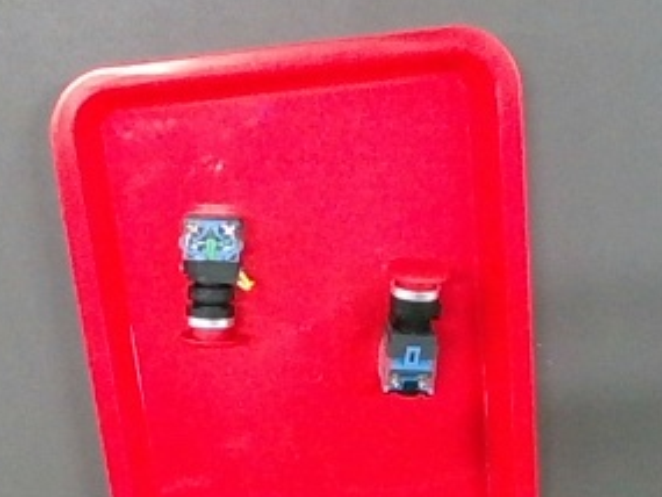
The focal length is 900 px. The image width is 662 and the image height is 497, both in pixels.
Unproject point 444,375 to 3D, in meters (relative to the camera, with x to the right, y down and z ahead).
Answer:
(0.071, 0.081, 0.573)

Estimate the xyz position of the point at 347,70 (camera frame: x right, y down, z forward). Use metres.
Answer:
(0.008, -0.101, 0.527)

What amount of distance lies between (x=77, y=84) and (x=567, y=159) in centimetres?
29.0

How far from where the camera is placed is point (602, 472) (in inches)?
23.31

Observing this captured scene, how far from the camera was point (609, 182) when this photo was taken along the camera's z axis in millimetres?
560

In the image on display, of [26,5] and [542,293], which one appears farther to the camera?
[542,293]

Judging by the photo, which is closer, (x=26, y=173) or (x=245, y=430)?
(x=26, y=173)

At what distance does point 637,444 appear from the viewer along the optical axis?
23.25 inches

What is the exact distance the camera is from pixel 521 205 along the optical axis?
532mm

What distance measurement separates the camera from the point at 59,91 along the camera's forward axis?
1.731 feet

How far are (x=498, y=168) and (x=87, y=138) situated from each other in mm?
237

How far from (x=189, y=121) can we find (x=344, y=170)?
97 millimetres

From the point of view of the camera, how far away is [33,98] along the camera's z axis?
0.53 metres

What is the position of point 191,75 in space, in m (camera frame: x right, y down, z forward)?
(-0.080, -0.097, 0.515)

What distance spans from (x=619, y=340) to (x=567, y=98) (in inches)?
6.08

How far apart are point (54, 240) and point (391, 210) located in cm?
20.6

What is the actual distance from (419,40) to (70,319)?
0.27 metres

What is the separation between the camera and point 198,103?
534 mm

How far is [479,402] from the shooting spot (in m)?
0.58

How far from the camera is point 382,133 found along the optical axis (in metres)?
0.55
